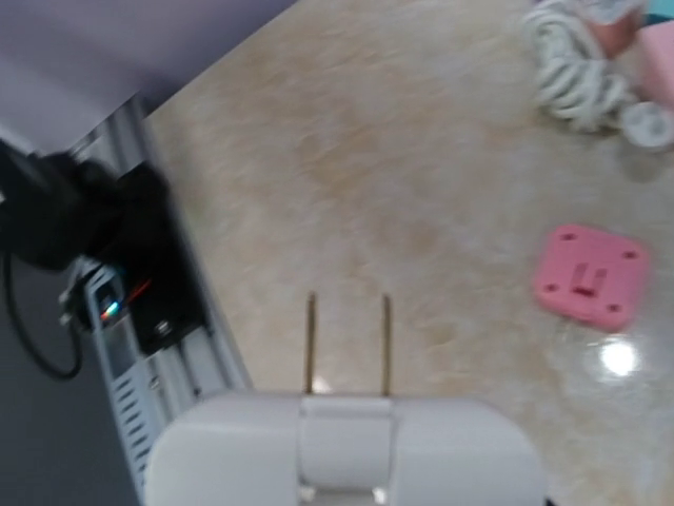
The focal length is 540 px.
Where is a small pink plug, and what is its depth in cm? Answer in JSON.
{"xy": [590, 276], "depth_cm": 31.1}
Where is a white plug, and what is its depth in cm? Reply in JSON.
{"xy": [349, 449], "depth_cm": 8.0}
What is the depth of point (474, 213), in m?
0.376
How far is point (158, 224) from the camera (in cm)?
46.5
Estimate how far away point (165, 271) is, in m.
0.456
